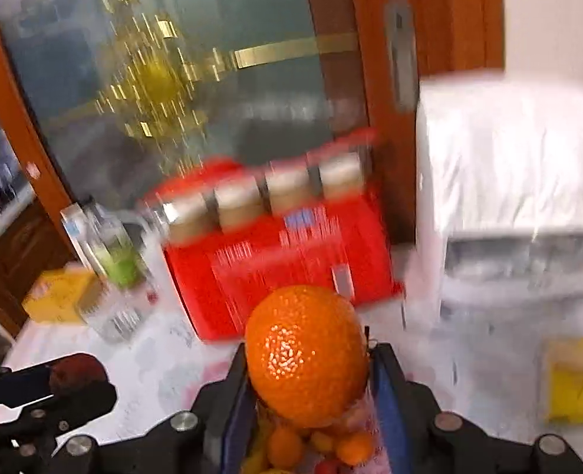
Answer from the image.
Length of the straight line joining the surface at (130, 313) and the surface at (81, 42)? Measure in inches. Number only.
18.5
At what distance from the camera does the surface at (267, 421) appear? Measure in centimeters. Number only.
35.0
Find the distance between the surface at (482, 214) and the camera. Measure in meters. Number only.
0.276
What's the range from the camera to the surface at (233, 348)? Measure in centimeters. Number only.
48.4
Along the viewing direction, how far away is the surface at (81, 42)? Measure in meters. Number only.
0.457
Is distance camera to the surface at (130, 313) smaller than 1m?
Yes
